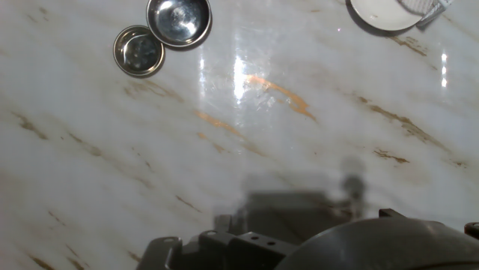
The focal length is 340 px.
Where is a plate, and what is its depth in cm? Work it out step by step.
Position in the image: (383, 13)
Edge pixels: (358, 15), (420, 15)
Apparent size = 420 - 358 = 62 px
Physical size: about 7.6 cm
Distance from the camera = focal length * physical size / apparent size = 340 * 7.6 / 62 = 41.7 cm
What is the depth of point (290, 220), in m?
0.43
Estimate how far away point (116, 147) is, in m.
0.43
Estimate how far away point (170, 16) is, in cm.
41.8
